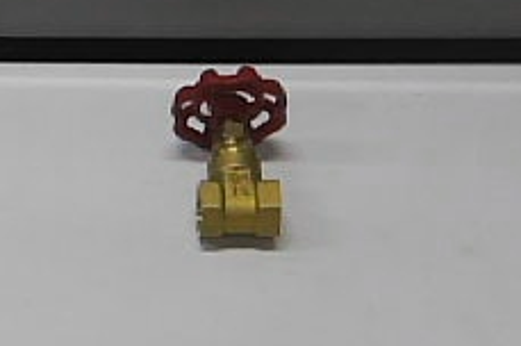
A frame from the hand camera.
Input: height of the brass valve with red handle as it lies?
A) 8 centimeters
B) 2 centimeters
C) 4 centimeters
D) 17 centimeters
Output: C
